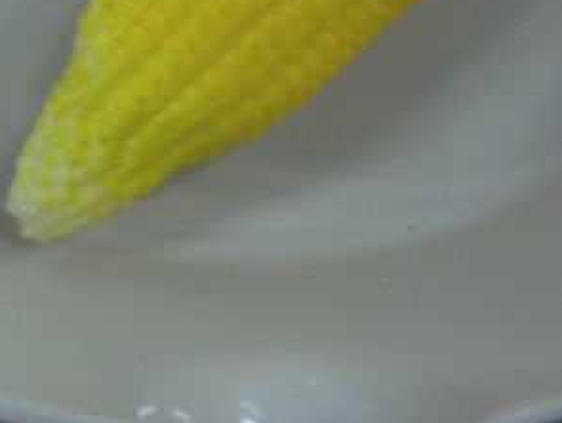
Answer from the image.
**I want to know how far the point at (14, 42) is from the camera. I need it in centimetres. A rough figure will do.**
17 centimetres

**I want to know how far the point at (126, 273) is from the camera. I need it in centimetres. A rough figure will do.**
17 centimetres

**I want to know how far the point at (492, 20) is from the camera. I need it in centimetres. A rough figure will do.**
19 centimetres

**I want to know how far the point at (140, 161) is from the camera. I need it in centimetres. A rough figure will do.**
16 centimetres

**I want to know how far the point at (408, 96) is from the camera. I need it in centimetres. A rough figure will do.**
19 centimetres

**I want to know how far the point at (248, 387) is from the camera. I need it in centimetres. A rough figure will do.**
15 centimetres

